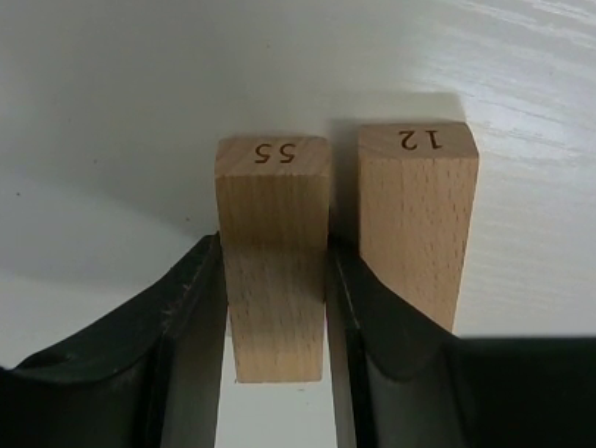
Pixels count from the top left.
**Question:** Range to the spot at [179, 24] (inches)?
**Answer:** 4.4 inches

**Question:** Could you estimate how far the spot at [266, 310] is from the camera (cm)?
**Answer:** 14.3 centimetres

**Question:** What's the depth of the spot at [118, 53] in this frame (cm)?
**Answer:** 11.7 centimetres

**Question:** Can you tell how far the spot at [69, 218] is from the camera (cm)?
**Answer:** 14.8 centimetres

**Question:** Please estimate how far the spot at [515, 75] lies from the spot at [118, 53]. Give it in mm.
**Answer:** 83 millimetres

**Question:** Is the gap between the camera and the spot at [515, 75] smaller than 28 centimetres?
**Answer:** yes

